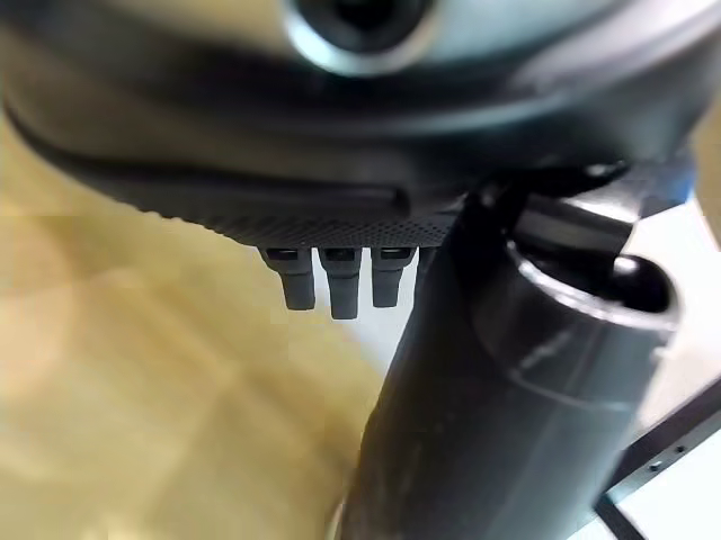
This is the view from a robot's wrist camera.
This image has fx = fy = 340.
In this picture, how far from the camera is pixel (212, 32) in m?
0.042 m.

Of pixel (394, 452) and pixel (89, 114), which sits deeper in the scene?
Pixel (394, 452).

How far back from the lens is pixel (415, 402) in m?
0.068 m.

Would you say pixel (294, 206) lies more than 0.03 m from where the camera is? True or false?
True.

Pixel (685, 113) or pixel (293, 242): which one is farther away from the camera?
Pixel (293, 242).

